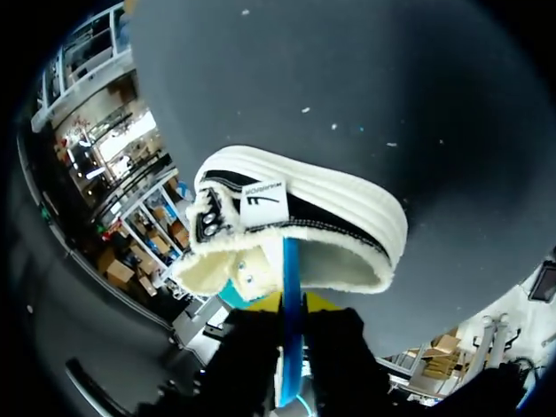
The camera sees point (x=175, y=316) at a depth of 3.793 m.
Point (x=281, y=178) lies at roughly 0.141 m from the camera.
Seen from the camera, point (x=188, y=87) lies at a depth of 0.186 m.
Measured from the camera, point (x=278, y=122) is 0.141 m away.
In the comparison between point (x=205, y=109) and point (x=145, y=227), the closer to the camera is point (x=205, y=109).
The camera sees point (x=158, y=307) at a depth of 3.356 m.
